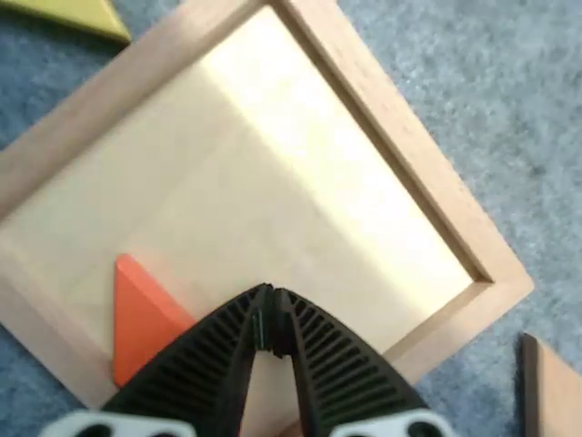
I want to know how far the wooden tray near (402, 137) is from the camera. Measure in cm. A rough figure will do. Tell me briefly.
Roughly 11 cm from the viewpoint.
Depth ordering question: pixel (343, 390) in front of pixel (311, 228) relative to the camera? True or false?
true
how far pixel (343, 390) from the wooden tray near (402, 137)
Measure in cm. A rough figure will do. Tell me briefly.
approx 7 cm
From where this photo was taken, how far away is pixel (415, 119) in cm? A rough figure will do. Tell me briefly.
About 11 cm from the camera.
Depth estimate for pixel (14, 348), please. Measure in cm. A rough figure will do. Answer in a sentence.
The camera is 12 cm from pixel (14, 348).
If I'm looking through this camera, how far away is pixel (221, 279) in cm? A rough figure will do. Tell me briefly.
12 cm.
